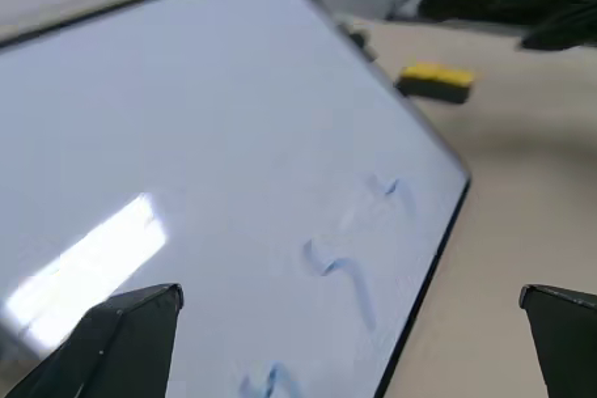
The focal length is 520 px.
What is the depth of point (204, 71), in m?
0.239
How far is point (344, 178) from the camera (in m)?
0.272
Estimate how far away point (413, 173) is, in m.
0.315
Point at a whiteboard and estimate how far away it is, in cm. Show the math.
Position in the image: (199, 138)
Edge pixels: (21, 42), (389, 361)
Size in pixels = sqrt((389 - 21)^2 + (361 - 42)^2) = 487 px
Actual size ≈ 19.2 cm
Depth = focal length * actual size / size in pixels = 520 * 19.2 / 487 = 20.5 cm
